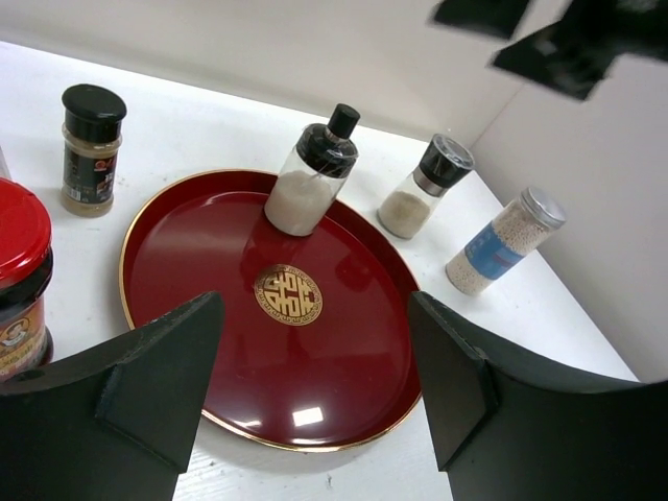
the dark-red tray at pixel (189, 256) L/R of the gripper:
Left.
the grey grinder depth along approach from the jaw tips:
12 inches.
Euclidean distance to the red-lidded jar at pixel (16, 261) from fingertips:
5 inches.
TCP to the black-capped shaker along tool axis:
7 inches.
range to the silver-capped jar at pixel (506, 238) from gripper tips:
15 inches.
